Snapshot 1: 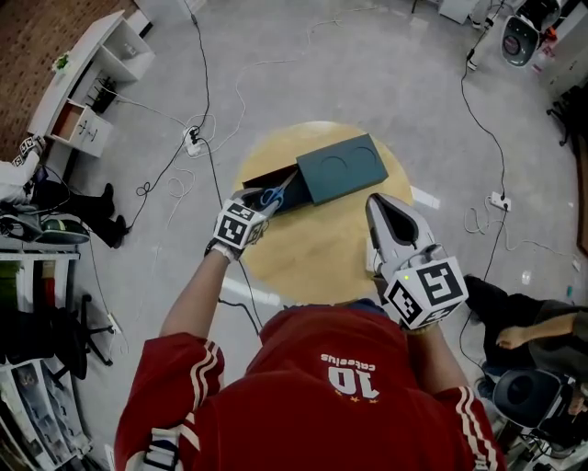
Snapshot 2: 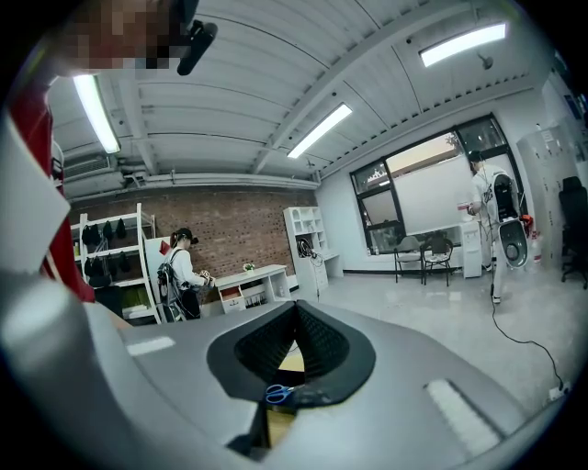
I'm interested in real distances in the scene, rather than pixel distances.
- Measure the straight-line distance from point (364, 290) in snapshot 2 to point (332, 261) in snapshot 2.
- 1.18 meters
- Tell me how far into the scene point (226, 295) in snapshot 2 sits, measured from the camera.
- 1.84 meters
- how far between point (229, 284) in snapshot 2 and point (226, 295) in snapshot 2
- 0.19 meters
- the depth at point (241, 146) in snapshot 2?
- 2.02 meters
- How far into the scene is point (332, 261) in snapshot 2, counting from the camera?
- 3.28 meters
